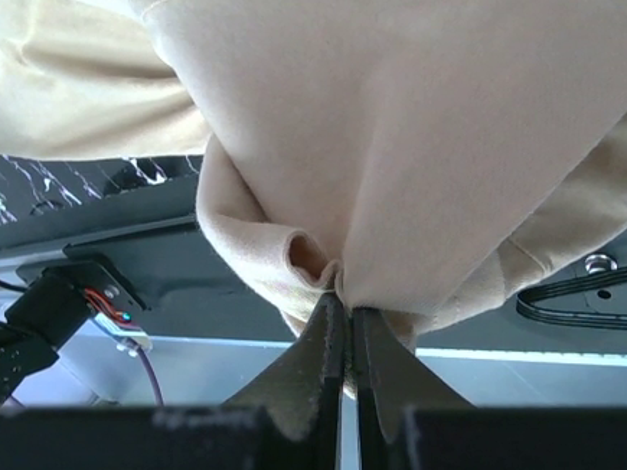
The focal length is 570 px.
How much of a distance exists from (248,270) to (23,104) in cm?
28.3

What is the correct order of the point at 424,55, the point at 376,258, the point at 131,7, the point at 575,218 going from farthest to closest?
the point at 131,7
the point at 575,218
the point at 424,55
the point at 376,258

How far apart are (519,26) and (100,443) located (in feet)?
0.555

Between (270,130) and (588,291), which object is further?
(588,291)

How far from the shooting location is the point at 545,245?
0.188 m

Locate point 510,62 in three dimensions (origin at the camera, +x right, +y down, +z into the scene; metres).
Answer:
(0.059, -0.052, 0.165)

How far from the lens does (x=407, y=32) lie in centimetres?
18.1

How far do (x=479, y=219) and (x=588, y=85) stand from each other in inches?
2.08

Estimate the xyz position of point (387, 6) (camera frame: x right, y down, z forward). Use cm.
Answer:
(2.4, -7.5, 18.4)

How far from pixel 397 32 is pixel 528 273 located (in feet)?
0.295

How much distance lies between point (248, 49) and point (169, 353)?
1.592ft

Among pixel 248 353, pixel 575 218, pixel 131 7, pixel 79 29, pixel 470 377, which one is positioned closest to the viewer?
pixel 575 218

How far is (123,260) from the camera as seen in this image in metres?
0.512

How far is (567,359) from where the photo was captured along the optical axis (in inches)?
12.21

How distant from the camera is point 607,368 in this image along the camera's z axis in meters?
0.299

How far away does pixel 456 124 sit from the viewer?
6.43 inches

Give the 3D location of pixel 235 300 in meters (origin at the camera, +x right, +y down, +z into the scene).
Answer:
(-0.061, 0.052, 0.458)

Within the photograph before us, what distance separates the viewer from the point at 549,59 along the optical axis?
0.162m

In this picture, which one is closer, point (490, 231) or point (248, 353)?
point (490, 231)

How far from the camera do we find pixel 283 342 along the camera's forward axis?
0.468 meters

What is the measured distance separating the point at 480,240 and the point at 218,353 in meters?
0.435

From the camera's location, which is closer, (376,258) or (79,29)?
(376,258)

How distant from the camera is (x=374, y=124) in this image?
178 millimetres
